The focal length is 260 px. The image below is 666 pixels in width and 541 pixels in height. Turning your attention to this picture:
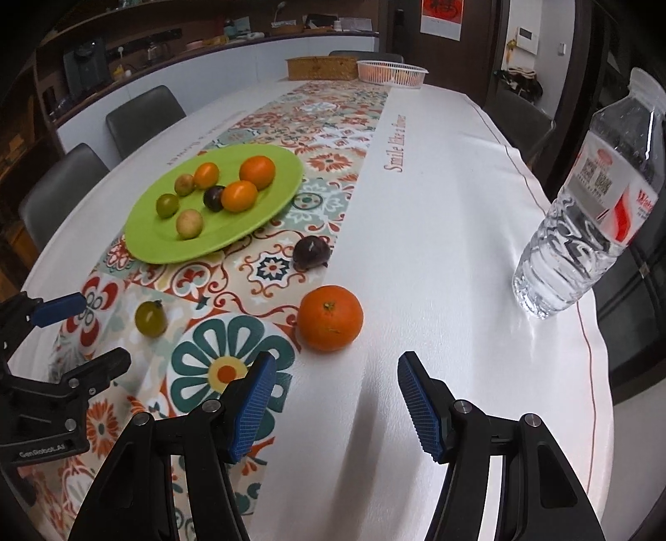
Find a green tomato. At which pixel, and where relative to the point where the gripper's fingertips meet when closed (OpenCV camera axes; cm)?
[151, 318], offset (-13.6, -1.3, 2.1)

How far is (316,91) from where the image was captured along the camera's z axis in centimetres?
57.2

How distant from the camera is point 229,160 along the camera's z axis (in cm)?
29.2

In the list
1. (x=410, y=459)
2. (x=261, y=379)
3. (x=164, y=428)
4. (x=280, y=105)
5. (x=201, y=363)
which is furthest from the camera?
(x=280, y=105)

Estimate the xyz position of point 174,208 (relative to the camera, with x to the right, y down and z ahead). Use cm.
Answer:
(-18.0, -8.6, 23.3)

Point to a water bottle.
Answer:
[591,200]

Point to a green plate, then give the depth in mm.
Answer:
(267, 212), 210 mm

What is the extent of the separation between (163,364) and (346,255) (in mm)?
168

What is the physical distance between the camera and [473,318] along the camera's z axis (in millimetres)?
174

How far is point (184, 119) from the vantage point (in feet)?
1.751

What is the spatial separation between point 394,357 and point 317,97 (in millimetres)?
651

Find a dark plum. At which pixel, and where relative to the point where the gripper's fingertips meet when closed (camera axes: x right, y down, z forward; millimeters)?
(311, 252), offset (-20, -61, 56)

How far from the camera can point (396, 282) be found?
0.192m

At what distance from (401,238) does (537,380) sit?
168mm

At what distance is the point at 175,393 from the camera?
0.140 meters

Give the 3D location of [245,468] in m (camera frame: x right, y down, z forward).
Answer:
(-0.054, 0.107, 0.116)

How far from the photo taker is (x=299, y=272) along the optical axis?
19.7cm

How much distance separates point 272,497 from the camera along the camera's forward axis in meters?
0.107

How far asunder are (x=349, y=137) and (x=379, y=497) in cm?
42.5

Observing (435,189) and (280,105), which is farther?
(280,105)

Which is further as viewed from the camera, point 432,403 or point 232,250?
point 232,250
